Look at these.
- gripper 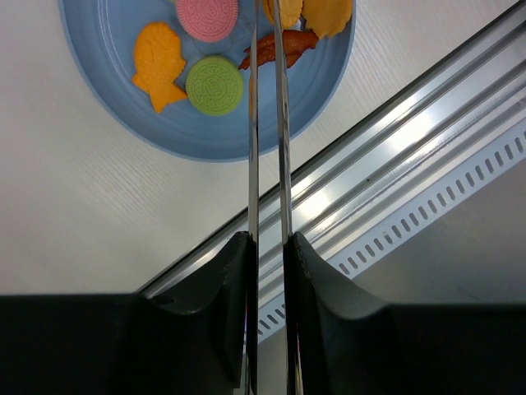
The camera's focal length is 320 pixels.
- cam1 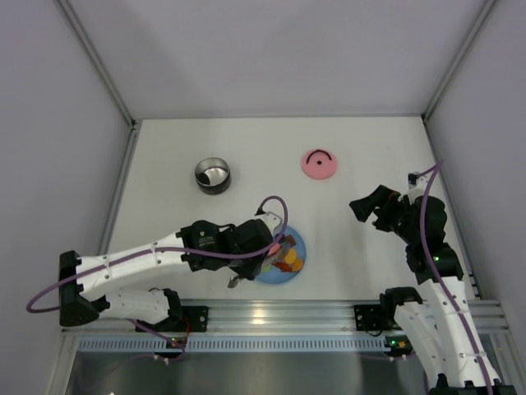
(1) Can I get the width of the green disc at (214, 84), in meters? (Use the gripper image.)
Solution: 0.045 meters
